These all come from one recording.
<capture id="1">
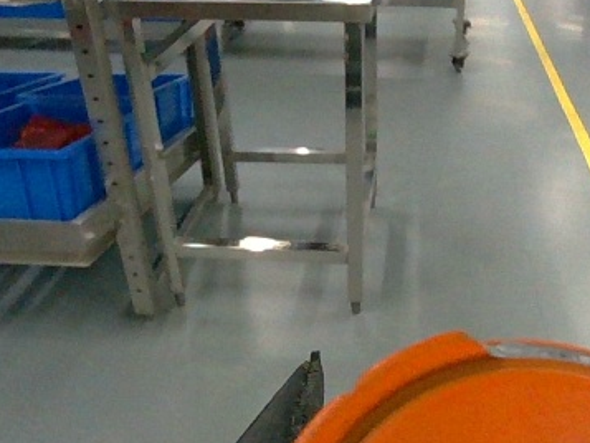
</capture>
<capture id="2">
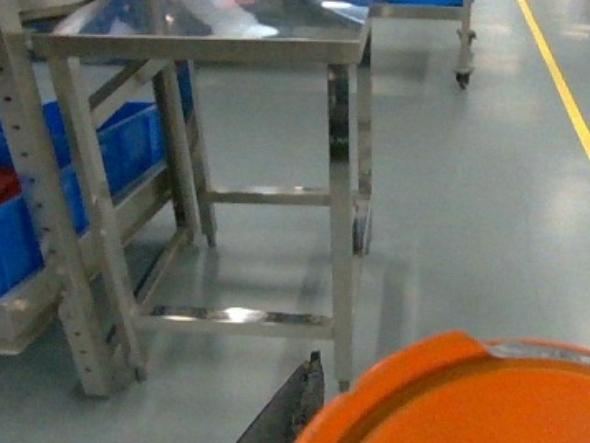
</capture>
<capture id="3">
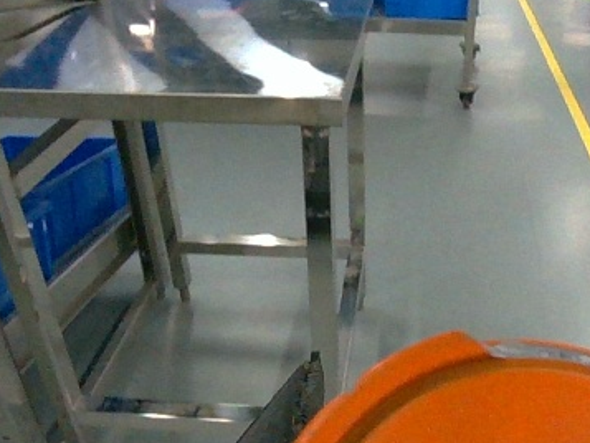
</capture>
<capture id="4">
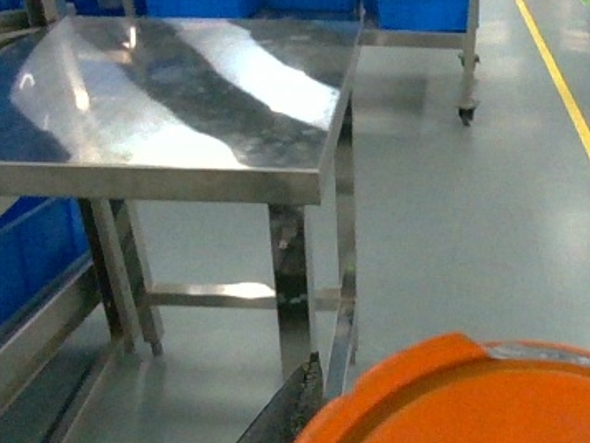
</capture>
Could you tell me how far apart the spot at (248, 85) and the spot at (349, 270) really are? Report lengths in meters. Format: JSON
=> {"result_m": 0.62}
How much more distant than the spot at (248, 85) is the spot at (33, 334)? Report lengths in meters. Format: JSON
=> {"result_m": 0.41}
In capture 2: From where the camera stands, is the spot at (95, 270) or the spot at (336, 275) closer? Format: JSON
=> {"result": "spot at (336, 275)"}
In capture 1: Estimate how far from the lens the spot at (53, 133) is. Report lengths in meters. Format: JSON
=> {"result_m": 1.84}
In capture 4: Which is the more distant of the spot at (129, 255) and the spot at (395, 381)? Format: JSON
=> {"result": "spot at (129, 255)"}
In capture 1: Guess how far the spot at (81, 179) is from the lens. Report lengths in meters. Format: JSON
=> {"result_m": 1.53}
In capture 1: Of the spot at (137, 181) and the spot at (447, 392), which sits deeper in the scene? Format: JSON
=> {"result": "spot at (137, 181)"}
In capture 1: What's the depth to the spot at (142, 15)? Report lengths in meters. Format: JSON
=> {"result_m": 1.42}
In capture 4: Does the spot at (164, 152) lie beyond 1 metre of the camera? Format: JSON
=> {"result": false}
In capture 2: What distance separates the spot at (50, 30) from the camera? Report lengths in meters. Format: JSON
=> {"result_m": 1.18}
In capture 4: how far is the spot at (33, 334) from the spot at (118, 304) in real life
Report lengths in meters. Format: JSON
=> {"result_m": 0.25}
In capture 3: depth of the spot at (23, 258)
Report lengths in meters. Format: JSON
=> {"result_m": 1.08}
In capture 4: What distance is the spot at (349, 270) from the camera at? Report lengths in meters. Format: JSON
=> {"result_m": 1.43}
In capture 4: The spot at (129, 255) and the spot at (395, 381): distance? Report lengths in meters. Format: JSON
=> {"result_m": 1.47}
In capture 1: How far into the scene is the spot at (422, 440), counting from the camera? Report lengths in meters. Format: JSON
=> {"result_m": 0.07}
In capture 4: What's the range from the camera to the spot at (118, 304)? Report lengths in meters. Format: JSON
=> {"result_m": 1.56}
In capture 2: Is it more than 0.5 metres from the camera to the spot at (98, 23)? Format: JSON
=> {"result": true}
